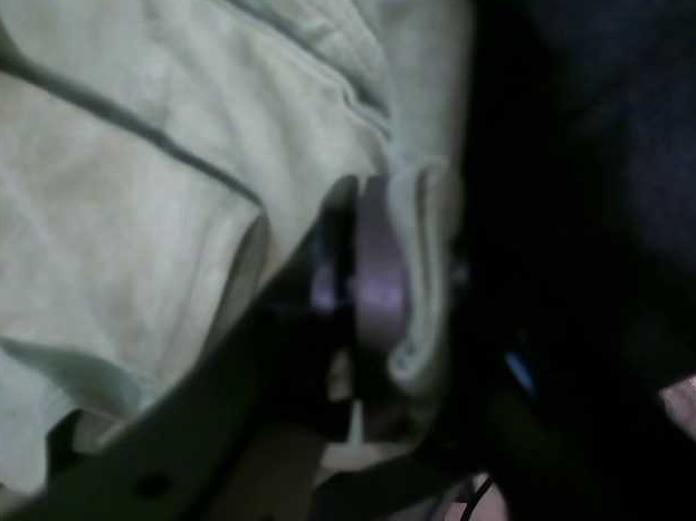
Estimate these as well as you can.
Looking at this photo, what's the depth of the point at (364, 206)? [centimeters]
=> It's 9.7 cm away.
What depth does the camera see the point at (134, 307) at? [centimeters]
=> 16.9 cm from the camera.
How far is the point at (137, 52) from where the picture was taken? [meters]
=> That's 0.152 m.
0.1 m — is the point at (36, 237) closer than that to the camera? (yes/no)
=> no
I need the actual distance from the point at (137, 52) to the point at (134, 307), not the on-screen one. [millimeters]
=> Just about 65 mm.
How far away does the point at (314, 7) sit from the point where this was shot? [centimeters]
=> The camera is 12.5 cm from the point at (314, 7).
